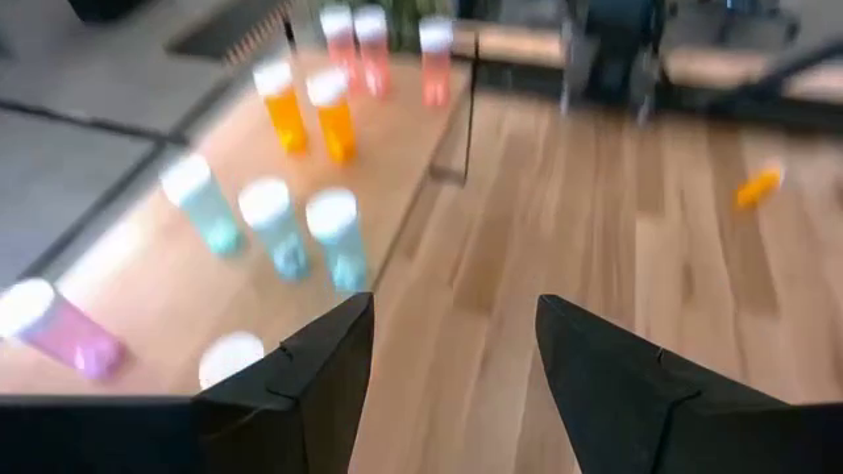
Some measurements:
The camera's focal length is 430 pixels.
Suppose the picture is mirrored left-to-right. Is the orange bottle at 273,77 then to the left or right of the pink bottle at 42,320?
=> left
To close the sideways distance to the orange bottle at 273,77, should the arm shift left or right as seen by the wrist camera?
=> left
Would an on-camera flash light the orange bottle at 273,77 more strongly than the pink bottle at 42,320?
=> no
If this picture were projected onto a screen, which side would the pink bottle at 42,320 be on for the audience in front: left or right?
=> left
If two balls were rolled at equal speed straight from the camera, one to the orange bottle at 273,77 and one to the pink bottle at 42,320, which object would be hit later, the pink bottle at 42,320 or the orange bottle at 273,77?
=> the orange bottle
